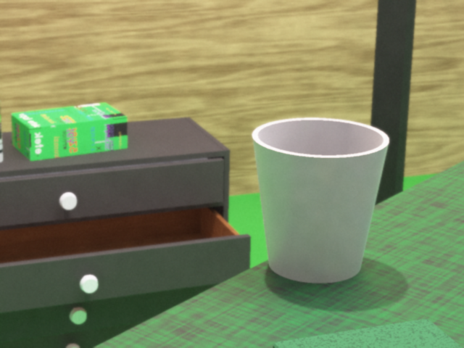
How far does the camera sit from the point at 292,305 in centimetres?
67.9

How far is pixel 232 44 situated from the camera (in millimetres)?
2994

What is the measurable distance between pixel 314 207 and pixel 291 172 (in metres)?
0.026

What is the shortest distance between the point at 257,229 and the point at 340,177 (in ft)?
7.279

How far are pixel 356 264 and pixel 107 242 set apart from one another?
134.1cm

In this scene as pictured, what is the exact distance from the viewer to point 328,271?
707 mm

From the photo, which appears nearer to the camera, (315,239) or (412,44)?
(315,239)

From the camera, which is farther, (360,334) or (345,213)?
(345,213)

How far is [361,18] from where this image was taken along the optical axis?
3106 mm

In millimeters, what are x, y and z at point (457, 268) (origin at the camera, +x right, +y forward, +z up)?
(146, 737, -61)

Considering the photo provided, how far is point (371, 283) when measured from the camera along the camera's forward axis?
71.2 centimetres

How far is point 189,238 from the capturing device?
2054 mm

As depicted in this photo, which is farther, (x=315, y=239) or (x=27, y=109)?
(x=27, y=109)

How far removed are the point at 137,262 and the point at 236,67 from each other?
1293mm

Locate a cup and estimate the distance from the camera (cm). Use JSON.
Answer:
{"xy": [317, 194], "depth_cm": 68.2}

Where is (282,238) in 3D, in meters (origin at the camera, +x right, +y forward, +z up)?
(0.031, 0.706, -0.040)

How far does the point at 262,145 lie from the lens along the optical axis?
2.268ft

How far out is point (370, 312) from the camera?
67.2 cm
